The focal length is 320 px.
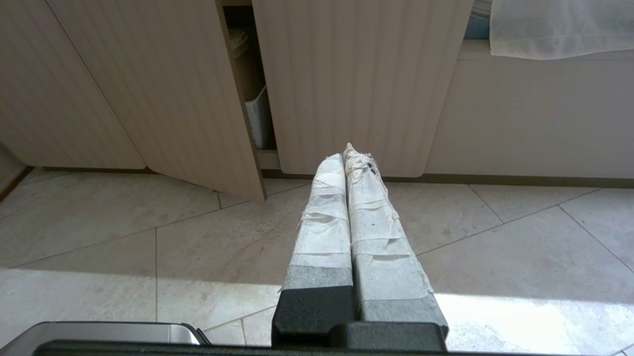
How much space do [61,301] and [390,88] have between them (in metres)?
0.925

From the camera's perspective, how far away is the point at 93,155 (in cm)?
95.3

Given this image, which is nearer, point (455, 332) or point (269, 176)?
point (455, 332)

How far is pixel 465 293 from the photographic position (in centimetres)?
71.8

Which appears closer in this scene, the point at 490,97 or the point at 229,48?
the point at 229,48

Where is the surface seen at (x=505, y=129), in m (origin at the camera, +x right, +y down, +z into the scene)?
(0.464, -0.120, 0.784)

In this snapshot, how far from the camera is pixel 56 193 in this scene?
98.5 centimetres

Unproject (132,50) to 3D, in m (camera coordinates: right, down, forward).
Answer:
(-0.408, -0.280, 0.687)

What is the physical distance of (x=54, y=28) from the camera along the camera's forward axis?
658mm

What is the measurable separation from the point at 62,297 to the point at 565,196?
4.442ft

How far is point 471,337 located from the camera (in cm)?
65.6

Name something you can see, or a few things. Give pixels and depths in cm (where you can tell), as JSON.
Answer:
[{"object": "white slotted basket", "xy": [257, 116], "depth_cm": 84.6}, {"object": "tiled floor", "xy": [148, 238], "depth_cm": 86.1}, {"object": "pale rounded vessel", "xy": [238, 41]}]

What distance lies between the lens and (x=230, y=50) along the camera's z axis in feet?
2.028

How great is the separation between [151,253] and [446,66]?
0.844 meters

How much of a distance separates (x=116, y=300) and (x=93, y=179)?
18.44 inches

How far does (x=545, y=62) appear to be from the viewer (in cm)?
65.3

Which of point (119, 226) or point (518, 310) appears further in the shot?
point (119, 226)

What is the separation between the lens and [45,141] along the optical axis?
3.036ft
